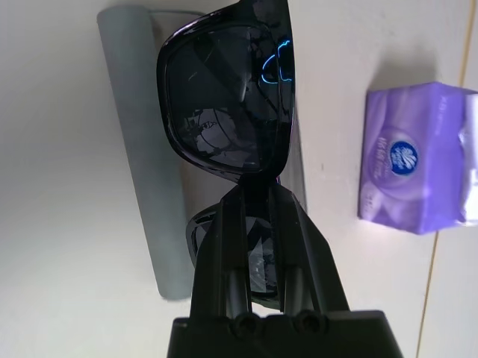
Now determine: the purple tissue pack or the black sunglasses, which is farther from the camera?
I'd go with the purple tissue pack.

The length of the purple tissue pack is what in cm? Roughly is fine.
close to 11 cm

